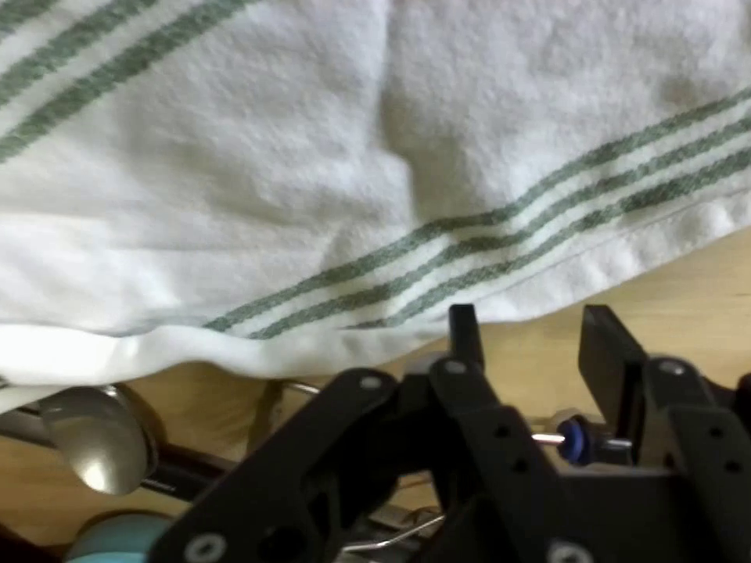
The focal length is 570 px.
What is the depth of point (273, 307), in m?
0.22
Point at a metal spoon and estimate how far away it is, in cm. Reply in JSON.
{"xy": [103, 442], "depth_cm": 25.0}
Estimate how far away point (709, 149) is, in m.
0.19
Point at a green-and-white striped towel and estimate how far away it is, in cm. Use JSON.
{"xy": [235, 177], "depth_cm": 18.3}
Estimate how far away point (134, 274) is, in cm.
20.5
